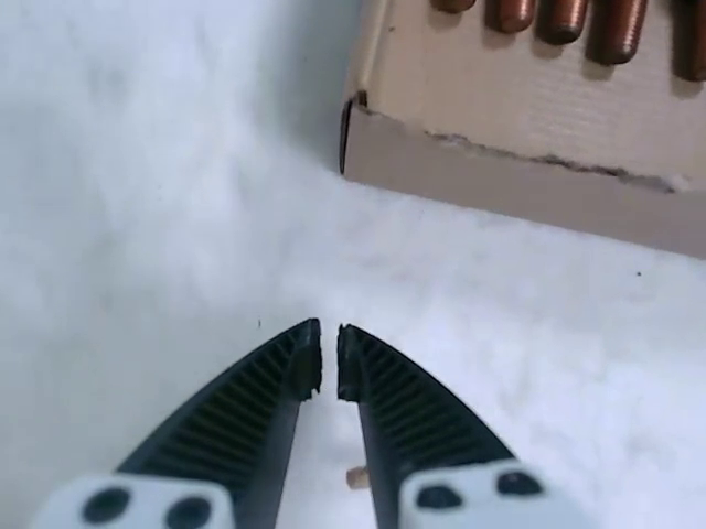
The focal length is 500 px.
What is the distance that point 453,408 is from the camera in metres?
0.098

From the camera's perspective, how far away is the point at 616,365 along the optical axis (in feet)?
0.462

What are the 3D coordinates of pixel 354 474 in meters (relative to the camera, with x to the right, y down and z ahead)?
(-0.003, 0.055, 0.131)

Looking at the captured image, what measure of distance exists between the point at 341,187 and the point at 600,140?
0.079m

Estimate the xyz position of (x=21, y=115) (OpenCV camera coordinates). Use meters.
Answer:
(-0.100, -0.044, 0.145)

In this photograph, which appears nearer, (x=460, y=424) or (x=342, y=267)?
(x=460, y=424)

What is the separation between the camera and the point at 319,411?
13.6 centimetres

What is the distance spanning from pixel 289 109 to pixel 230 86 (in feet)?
0.063

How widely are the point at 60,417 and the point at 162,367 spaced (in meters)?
0.029

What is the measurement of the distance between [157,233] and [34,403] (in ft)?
0.183

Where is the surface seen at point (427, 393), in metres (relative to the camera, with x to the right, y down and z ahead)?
(0.013, 0.027, 0.103)

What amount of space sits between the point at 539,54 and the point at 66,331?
0.159 m

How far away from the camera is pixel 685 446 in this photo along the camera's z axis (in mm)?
138

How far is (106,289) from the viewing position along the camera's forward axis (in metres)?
0.139

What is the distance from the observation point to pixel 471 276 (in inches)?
5.63

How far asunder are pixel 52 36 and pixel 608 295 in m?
0.182

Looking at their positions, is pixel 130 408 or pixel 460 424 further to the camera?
pixel 130 408

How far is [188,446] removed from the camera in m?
0.088

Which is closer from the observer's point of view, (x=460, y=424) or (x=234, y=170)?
(x=460, y=424)

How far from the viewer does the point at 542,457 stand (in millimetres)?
136

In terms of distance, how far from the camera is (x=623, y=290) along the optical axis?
5.68 inches
